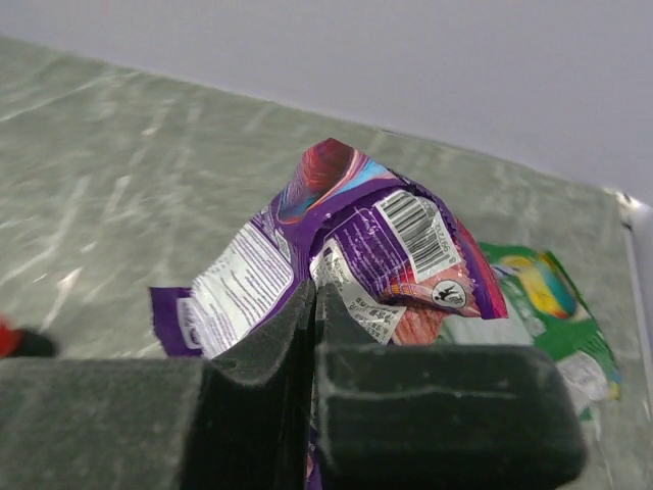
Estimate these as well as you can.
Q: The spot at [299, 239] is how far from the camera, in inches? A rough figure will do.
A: Around 6 in
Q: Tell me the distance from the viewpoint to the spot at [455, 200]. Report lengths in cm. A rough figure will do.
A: Around 49 cm
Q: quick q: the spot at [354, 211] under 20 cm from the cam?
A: Yes
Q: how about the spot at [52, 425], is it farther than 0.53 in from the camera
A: Yes
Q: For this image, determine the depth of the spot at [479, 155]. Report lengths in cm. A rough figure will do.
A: Around 53 cm
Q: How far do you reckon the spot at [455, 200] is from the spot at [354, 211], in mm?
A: Around 374 mm
